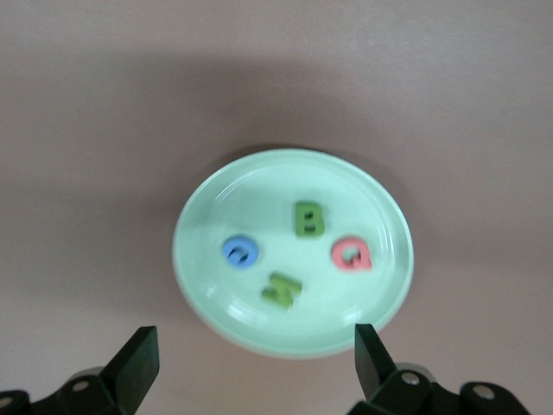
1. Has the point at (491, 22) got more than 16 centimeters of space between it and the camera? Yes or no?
Yes.
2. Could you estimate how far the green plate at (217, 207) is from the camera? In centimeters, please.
28.8 centimeters.
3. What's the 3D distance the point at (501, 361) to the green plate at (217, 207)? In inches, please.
12.3 inches.
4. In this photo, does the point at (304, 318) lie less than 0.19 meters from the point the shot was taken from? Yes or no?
No.
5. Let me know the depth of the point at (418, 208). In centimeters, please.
27.5 centimeters.
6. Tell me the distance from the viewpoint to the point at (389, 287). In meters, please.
0.291 meters.
